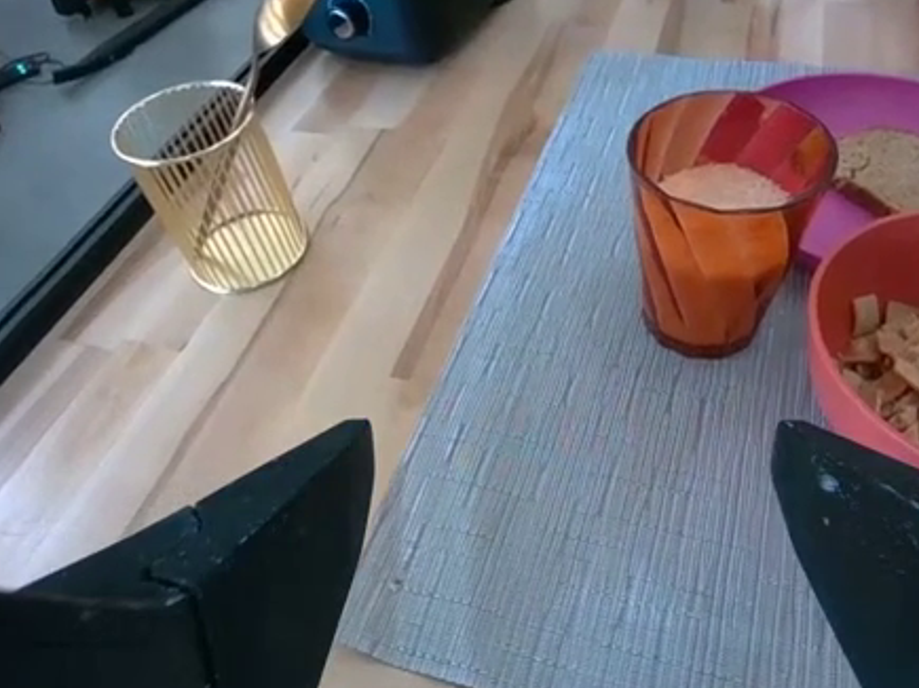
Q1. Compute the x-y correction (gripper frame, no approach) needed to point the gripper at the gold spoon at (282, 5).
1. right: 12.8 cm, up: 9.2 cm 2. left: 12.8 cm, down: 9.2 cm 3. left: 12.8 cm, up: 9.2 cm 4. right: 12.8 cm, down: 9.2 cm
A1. 3. left: 12.8 cm, up: 9.2 cm

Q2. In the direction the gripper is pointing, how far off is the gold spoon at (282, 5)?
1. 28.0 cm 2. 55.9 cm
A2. 1. 28.0 cm

